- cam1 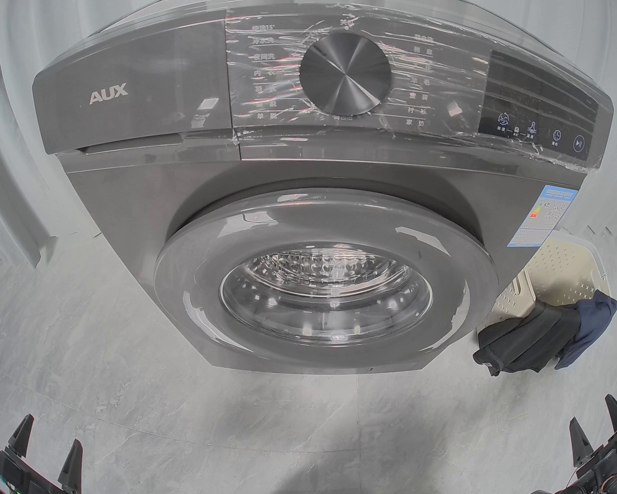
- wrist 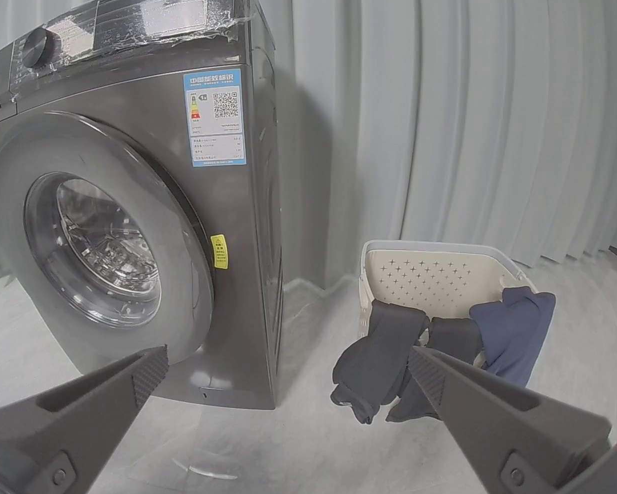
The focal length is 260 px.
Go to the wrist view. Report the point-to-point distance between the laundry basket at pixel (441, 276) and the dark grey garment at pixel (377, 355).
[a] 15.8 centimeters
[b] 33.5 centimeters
b
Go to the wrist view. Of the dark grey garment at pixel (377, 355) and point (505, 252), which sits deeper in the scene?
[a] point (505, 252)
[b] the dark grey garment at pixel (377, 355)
a
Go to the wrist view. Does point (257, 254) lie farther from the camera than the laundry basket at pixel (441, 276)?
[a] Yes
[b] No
b
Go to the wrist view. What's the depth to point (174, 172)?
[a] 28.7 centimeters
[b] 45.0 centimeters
a
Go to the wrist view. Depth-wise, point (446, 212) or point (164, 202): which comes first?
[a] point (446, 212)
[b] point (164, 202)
b
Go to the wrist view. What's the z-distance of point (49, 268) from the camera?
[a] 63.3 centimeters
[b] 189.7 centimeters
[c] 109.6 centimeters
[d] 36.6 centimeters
d
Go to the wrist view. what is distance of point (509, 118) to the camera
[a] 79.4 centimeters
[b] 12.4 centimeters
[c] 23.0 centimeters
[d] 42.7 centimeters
a
